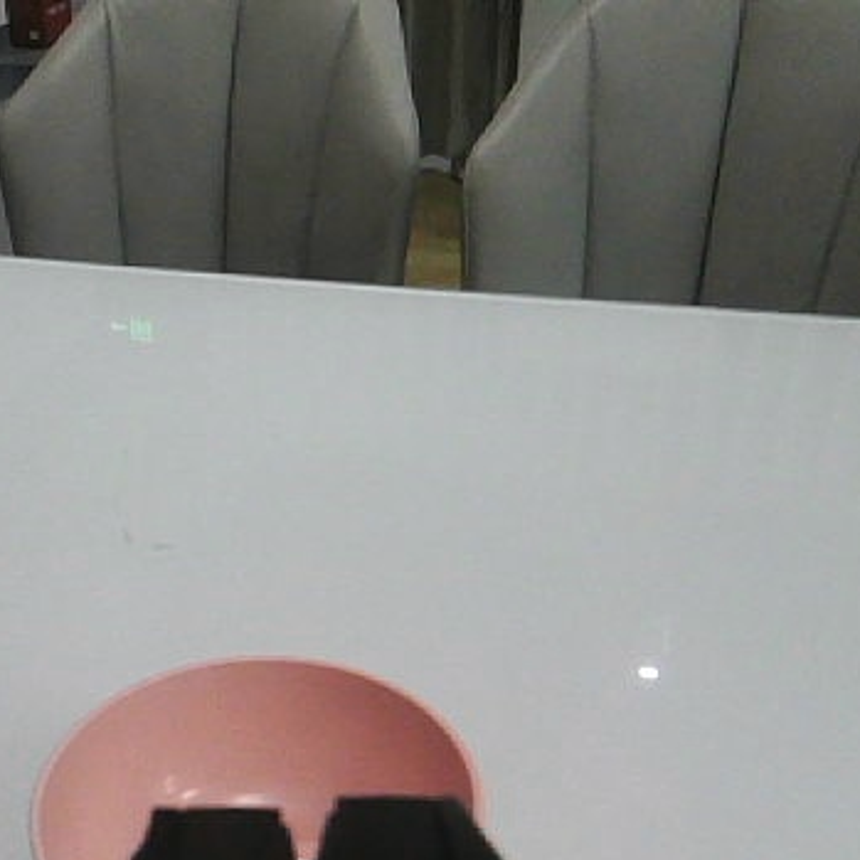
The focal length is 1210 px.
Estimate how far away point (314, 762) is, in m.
0.42
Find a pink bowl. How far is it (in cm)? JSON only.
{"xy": [267, 733], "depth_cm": 42.2}
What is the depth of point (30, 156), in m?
1.34
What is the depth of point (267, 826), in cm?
10.6
